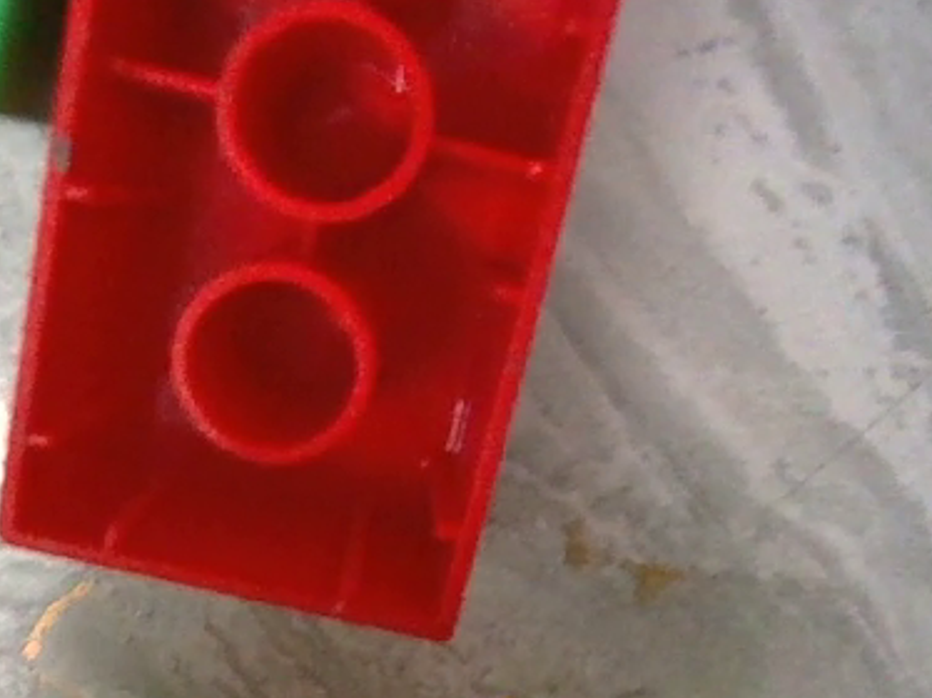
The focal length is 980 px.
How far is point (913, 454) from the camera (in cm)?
8.7
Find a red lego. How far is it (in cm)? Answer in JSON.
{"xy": [337, 53], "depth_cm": 6.5}
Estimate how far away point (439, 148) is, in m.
0.063
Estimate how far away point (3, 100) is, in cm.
6.0
